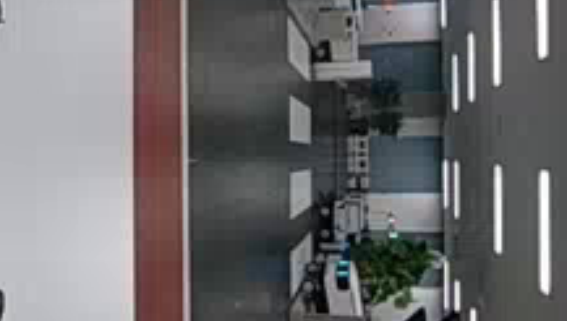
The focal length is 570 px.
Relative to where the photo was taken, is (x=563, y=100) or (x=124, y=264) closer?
(x=124, y=264)

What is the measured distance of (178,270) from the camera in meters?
3.233

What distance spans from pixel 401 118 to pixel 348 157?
132.2cm

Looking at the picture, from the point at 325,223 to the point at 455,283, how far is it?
10.035 feet

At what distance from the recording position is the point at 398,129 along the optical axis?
1183.5 centimetres

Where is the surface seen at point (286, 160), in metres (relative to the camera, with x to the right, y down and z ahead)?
(0.011, -0.001, 6.612)

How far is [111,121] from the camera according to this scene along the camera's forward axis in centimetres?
54.1

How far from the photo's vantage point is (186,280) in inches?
131.57

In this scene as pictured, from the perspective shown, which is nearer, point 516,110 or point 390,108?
point 516,110

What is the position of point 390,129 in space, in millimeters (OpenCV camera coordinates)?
(2144, -643, 11876)

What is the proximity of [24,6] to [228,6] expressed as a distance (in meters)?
3.998

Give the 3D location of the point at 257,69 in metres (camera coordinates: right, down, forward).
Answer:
(-0.253, -0.844, 5.236)

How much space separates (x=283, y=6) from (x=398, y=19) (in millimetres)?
5828

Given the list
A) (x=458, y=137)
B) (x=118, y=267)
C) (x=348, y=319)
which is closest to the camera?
(x=118, y=267)

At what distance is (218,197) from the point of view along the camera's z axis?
3.962 meters

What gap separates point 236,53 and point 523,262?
15.186ft

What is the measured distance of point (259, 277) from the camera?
5.201m

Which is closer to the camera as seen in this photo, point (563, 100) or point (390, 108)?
point (563, 100)

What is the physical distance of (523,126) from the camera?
23.162ft

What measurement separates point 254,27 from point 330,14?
4075 mm

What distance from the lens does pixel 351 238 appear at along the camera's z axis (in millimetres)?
9752

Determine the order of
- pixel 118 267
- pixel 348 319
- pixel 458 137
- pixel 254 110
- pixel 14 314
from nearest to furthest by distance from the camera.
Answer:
pixel 14 314, pixel 118 267, pixel 254 110, pixel 348 319, pixel 458 137

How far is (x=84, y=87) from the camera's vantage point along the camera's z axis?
1.617 feet
